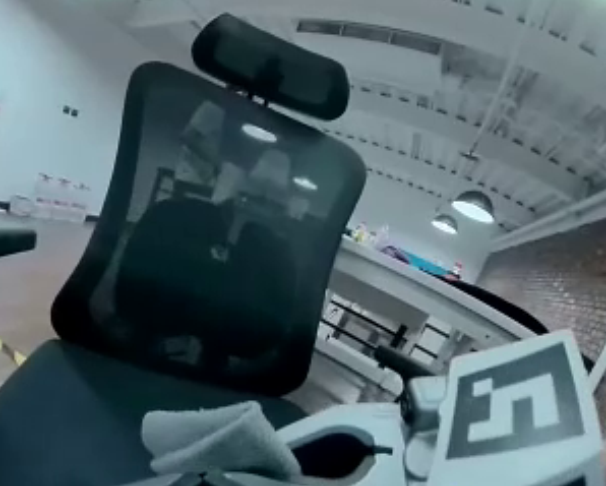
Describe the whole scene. A black office chair with a mesh back and a headrest stands close to the camera in a large room with a white beamed ceiling and hanging lamps. Behind it is a long white table with assorted items on it, and a brick wall is on the right. In the foreground there is a folded cloth beside a pale gripper part carrying a black and white square marker.
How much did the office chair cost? The photo can't show that
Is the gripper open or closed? Can't tell for sure from this view
Is the cloth at [224, 430] farther from the camera than pixel [129, 98]? no
So is pixel [356, 181] further from the camera than 0.48 m, would you say? yes
